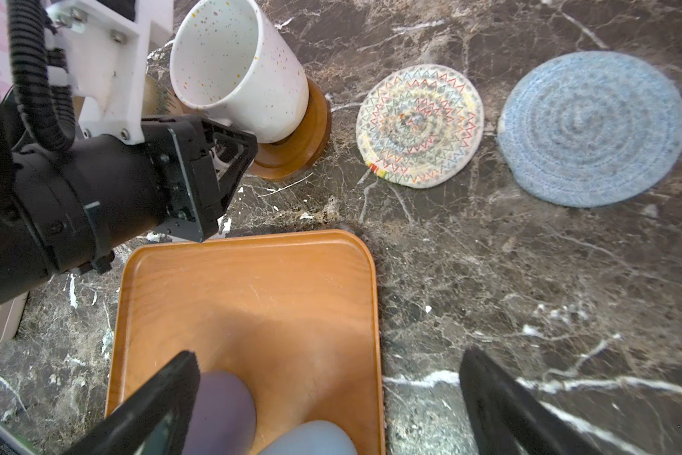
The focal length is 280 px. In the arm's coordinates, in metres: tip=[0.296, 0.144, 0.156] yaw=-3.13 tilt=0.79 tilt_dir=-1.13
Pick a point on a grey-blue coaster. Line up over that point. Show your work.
Grey-blue coaster: at (593, 115)
Where the gripper would land: (394, 312)
Error right in the image ≈ 0.148 m
Error up in the image ≈ 0.129 m
Image right, in the arm's axes = (cos(yaw), sin(yaw)) = (cos(-3.13), sin(-3.13)) = (-1.000, -0.012)
Image up, in the arm's axes = (-sin(yaw), cos(yaw)) = (0.012, -1.000)
Move = error right · image right + error up · image up = 0.148 · (-1.000, -0.012) + 0.129 · (0.012, -1.000) = (-0.146, -0.131) m
New position = tip + move = (0.296, 0.144) + (-0.146, -0.131) = (0.150, 0.013) m
Length of the move = √((-0.146)² + (-0.131)²) = 0.196 m
Lined up already (within 0.02 m)? 0.196 ≥ 0.02, so no
